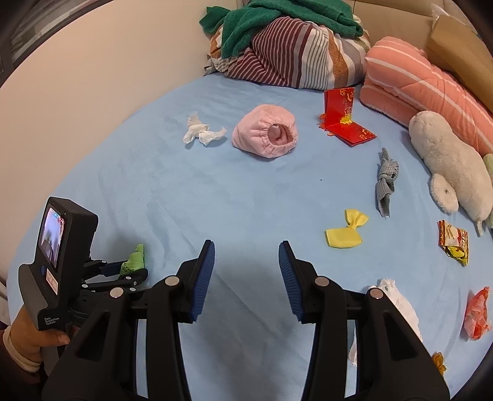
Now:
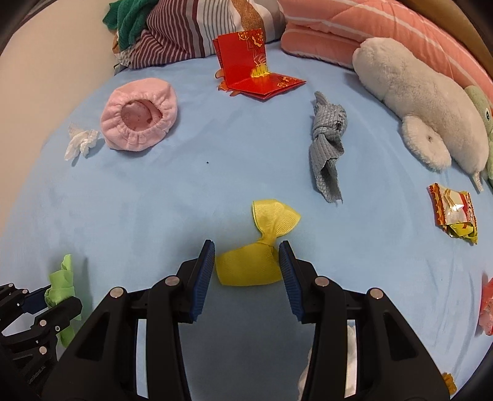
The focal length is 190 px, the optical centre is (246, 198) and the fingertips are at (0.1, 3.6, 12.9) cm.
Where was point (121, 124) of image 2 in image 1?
[265, 137]
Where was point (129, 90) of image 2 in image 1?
[273, 113]
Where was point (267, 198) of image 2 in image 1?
[352, 208]
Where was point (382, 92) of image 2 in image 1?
[423, 154]
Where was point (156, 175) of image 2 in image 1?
[284, 178]
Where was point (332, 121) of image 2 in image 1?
[390, 172]
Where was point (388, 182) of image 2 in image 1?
[414, 213]
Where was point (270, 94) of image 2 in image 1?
[355, 143]
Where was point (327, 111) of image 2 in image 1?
[389, 165]
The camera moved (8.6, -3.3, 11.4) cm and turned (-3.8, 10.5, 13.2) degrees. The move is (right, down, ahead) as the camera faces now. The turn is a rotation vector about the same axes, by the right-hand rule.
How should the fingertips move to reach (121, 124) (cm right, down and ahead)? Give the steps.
Same point in image 1: (265, 137)
Lens distortion: too large to triangulate
Estimated depth ≈ 15.7 cm
Right of the camera ≈ -13.2 cm
Down from the camera ≈ -7.8 cm
From the fingertips = (right, down, depth) - fingertips = (-13.2, -7.8, 15.7) - (0.1, 3.6, 12.9) = (-13.3, -11.4, 2.8) cm
Between the fingers? no
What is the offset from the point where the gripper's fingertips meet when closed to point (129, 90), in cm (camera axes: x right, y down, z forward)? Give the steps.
Same point in image 1: (273, 113)
Lens distortion: too large to triangulate
Estimated depth ≈ 15.4 cm
Right of the camera ≈ -12.9 cm
Down from the camera ≈ -11.9 cm
From the fingertips = (right, down, depth) - fingertips = (-12.9, -11.9, 15.4) - (0.1, 3.6, 12.9) = (-13.0, -15.5, 2.5) cm
Between the fingers? no
